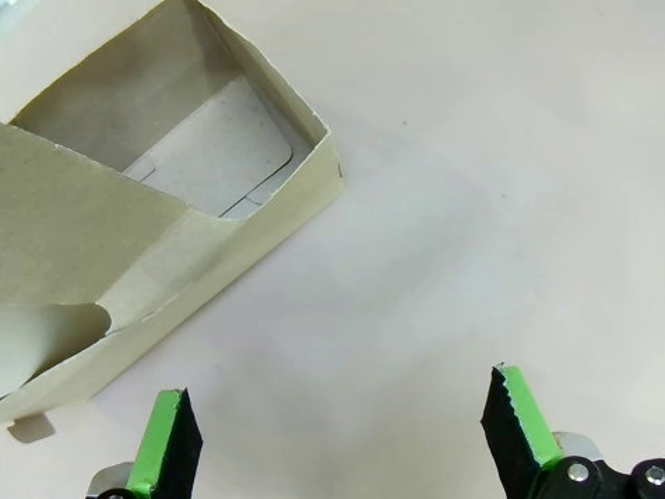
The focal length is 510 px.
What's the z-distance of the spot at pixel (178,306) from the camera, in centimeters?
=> about 21.2 cm
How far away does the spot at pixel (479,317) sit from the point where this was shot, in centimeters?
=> about 23.2 cm
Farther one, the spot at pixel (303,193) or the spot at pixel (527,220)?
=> the spot at pixel (527,220)
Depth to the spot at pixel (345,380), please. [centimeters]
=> about 23.6 cm
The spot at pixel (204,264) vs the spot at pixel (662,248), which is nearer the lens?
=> the spot at pixel (204,264)
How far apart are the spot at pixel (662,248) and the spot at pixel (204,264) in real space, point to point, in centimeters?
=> about 22.4 cm
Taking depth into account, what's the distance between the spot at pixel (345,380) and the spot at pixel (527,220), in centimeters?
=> about 11.7 cm
